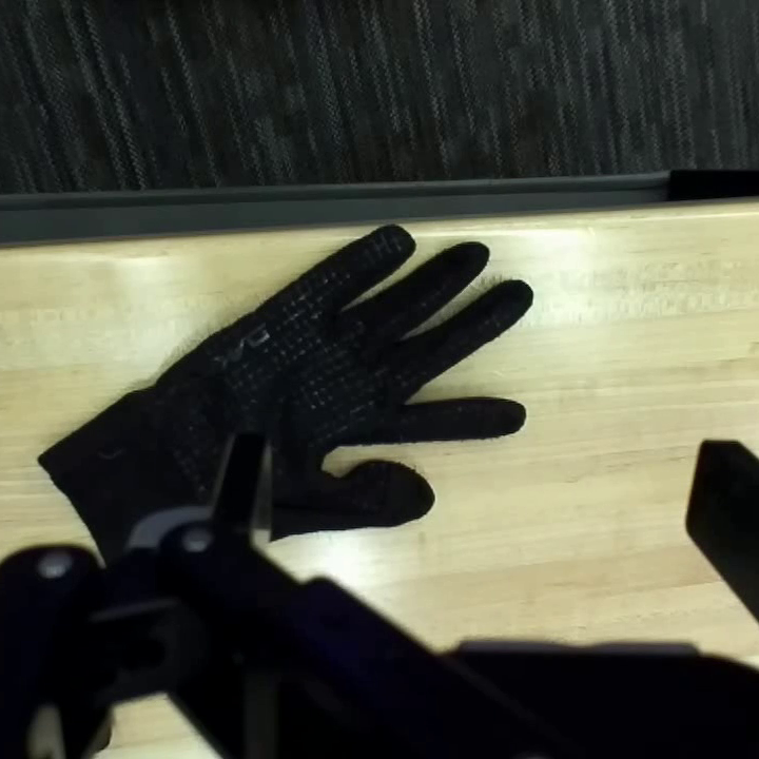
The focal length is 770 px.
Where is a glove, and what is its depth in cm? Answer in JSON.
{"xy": [306, 375], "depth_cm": 34.4}
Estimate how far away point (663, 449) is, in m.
0.41
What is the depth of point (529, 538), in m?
0.41
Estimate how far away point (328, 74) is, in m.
1.11
